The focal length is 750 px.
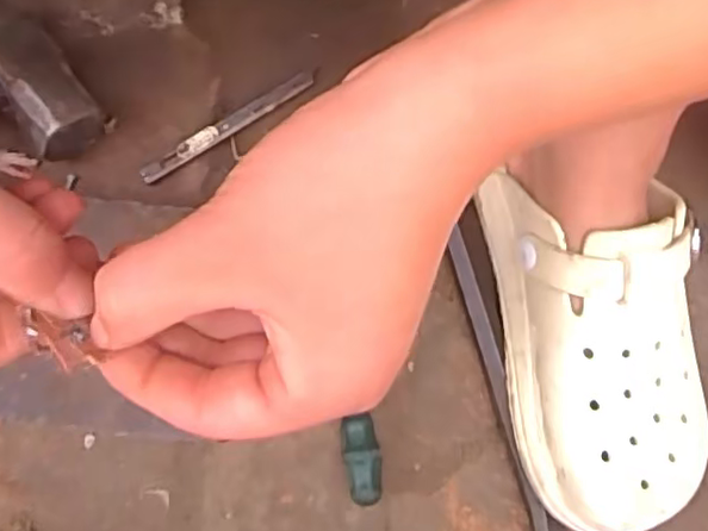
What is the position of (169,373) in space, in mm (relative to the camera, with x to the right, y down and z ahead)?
(-53, 31, 215)

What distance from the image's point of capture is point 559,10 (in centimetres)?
16.9

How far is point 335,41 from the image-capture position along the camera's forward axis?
490mm

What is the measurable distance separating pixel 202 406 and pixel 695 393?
0.957 ft

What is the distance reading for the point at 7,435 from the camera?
0.42 meters

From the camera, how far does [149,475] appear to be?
41.9cm

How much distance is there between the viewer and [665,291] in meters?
0.38

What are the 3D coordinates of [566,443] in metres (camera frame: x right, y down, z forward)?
(0.107, 0.089, 0.374)

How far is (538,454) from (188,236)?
275 millimetres

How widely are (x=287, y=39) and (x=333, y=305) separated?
13.72 inches

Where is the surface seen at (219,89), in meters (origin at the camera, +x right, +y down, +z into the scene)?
(-0.086, -0.113, 0.478)

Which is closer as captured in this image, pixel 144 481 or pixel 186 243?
pixel 186 243

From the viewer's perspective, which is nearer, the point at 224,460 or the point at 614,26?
the point at 614,26

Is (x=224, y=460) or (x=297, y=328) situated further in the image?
(x=224, y=460)

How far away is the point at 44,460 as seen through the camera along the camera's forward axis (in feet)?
1.38

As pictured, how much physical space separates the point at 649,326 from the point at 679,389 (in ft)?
0.14

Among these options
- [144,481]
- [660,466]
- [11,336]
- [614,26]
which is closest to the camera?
[614,26]

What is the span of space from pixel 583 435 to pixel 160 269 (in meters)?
0.26

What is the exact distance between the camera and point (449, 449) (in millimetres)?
432

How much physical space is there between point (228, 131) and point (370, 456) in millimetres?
217

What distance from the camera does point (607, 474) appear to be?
0.37m

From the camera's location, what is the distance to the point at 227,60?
484 millimetres

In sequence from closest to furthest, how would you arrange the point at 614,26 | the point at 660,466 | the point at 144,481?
the point at 614,26 < the point at 660,466 < the point at 144,481
